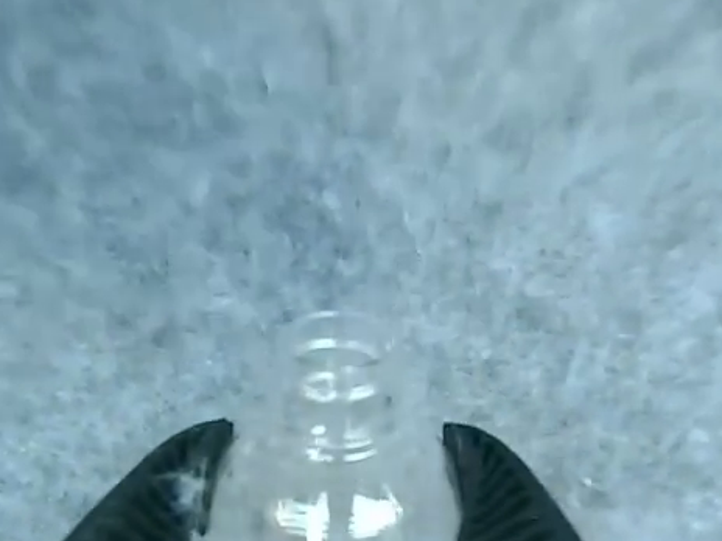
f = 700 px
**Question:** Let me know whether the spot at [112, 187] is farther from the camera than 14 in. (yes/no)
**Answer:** No

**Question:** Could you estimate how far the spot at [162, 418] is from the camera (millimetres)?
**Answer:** 160 mm

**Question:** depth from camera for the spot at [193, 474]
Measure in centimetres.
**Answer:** 10.3 cm

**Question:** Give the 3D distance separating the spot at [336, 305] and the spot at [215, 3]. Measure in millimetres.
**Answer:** 62 mm

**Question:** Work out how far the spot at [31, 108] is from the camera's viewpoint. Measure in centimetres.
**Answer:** 13.5 cm

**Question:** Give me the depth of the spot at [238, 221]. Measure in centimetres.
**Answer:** 14.2 cm

